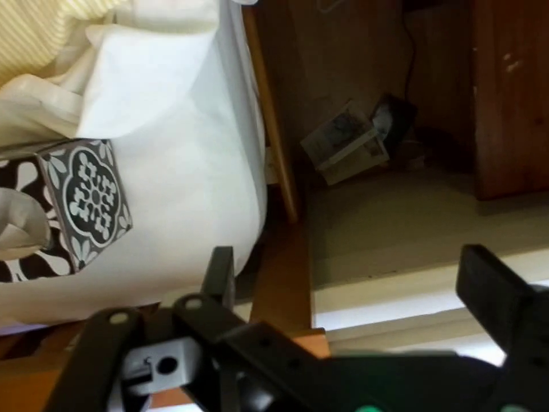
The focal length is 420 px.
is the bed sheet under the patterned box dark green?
No, it's white.

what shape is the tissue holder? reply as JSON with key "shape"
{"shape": "box"}

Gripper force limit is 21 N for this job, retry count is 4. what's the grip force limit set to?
21 N

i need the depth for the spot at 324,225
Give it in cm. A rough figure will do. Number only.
99

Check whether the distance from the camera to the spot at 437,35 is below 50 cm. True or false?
False

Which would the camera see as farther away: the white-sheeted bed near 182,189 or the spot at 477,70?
spot at 477,70

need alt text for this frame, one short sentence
A gripper hovers over the corner of a bed with a patterned tissue box on it, next to a wooden floor.

